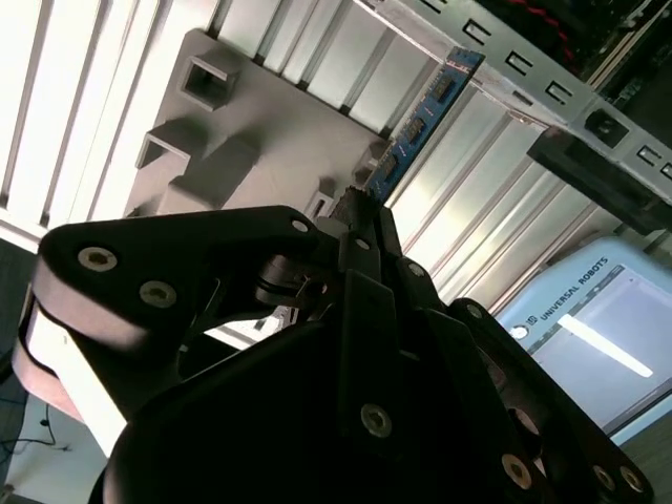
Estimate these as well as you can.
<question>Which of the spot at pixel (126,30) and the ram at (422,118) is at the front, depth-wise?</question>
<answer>The ram at (422,118)</answer>
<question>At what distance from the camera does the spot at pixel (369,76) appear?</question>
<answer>33.3 cm</answer>
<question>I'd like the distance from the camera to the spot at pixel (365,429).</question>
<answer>6.4 cm</answer>
